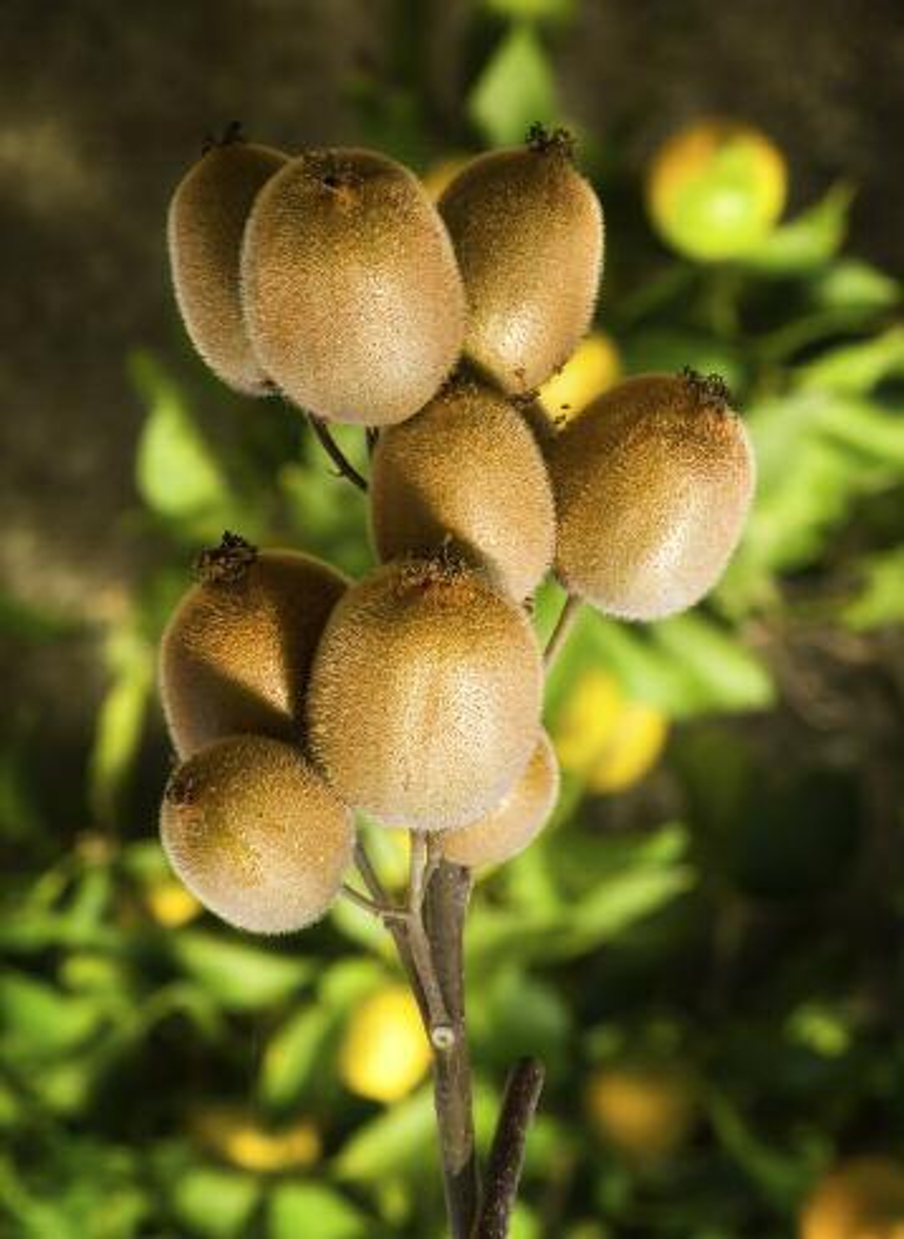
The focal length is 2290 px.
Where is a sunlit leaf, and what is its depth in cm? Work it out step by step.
Position in the image: (119, 722)
Opposite edges: (99, 821), (135, 637)
Size in pixels = sqrt((135 - 99)^2 + (821 - 637)^2) = 187 px
True size: about 8.2 cm
Depth = focal length * true size / size in pixels = 2290 * 8.2 / 187 = 100.4 cm
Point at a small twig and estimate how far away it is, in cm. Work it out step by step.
Position in the image: (422, 950)
Opposite edges: (410, 833), (440, 1051)
Size in pixels = sqrt((440 - 410)^2 + (1051 - 833)^2) = 220 px
True size: about 4.7 cm
Depth = focal length * true size / size in pixels = 2290 * 4.7 / 220 = 48.9 cm
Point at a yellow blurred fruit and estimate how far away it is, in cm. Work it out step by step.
Position in the image: (715, 190)
Opposite edges: (662, 238), (771, 142)
Size in pixels = sqrt((771 - 662)^2 + (238 - 142)^2) = 145 px
True size: about 5.6 cm
Depth = focal length * true size / size in pixels = 2290 * 5.6 / 145 = 88.4 cm
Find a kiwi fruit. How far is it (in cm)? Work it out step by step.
Position in the image: (352, 288)
Opposite edges: (321, 152), (382, 425)
Size in pixels = sqrt((382 - 321)^2 + (425 - 152)^2) = 280 px
True size: about 6.0 cm
Depth = focal length * true size / size in pixels = 2290 * 6.0 / 280 = 49.1 cm
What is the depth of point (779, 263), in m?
0.905
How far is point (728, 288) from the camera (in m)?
0.918
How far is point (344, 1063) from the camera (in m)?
0.808
